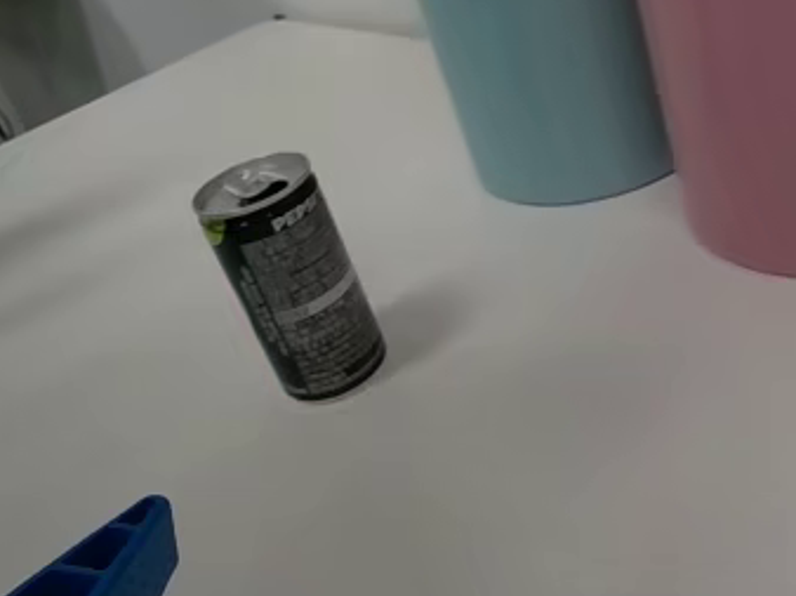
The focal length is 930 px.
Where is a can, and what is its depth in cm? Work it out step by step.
Location: (276, 236)
Endpoints: (241, 162), (340, 394)
Size in pixels = sqrt((340 - 241)^2 + (394 - 162)^2) = 252 px
Actual size: about 11.2 cm
Distance = focal length * actual size / size in pixels = 930 * 11.2 / 252 = 41.3 cm
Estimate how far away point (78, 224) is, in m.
0.687
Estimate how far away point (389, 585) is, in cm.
32.5
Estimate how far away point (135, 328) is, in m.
0.532
